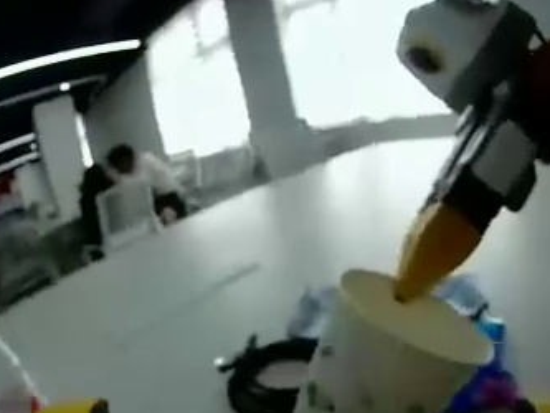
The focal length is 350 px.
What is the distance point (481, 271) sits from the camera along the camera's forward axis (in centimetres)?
39.6

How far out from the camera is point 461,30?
0.150 m

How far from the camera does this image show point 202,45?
3526 millimetres

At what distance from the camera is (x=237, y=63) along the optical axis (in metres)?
3.256

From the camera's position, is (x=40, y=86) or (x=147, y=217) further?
(x=40, y=86)

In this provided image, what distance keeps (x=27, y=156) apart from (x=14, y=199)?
0.768 metres

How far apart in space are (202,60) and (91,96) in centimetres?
335.8

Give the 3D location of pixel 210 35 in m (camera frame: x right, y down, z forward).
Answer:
(-0.715, -1.841, 3.408)

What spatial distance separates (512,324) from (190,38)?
408.8cm

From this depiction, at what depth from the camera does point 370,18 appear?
2.274 metres

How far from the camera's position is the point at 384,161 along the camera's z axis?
4.635 feet

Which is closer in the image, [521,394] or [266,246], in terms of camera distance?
[521,394]

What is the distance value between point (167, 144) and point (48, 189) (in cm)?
218.2

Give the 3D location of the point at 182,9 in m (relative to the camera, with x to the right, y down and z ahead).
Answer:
(-1.115, -2.329, 3.547)

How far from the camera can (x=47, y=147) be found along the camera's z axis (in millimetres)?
4550

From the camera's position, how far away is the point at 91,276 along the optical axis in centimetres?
84.5

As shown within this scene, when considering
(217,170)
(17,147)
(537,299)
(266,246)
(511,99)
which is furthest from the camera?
(17,147)
